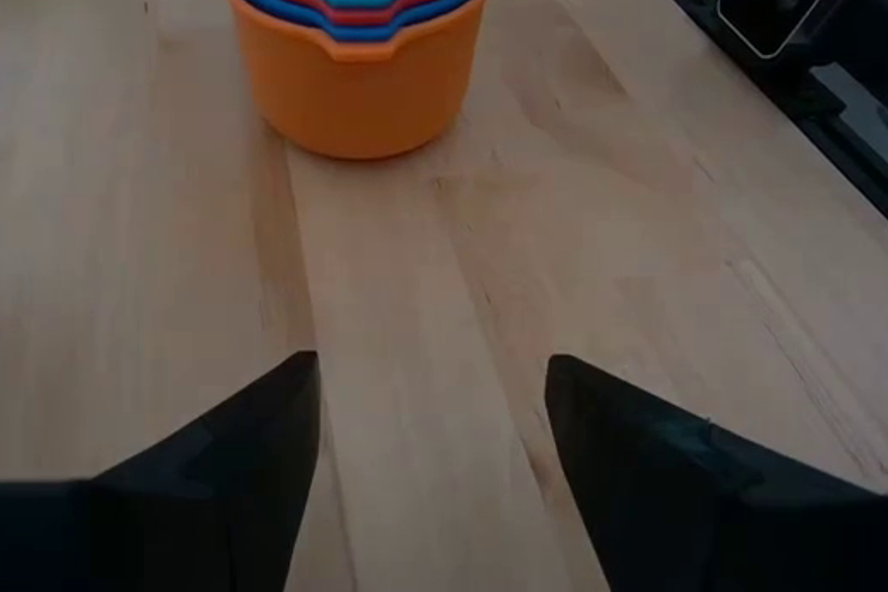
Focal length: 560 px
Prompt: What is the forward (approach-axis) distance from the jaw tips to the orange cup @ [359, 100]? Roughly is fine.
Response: 0.08 metres

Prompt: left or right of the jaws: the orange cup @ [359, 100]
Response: Left

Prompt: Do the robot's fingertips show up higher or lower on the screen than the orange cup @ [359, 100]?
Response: Lower

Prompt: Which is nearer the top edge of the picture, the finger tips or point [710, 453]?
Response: The finger tips

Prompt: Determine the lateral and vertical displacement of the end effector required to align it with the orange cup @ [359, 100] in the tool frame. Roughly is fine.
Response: 0.02 metres to the left, then 0.05 metres up

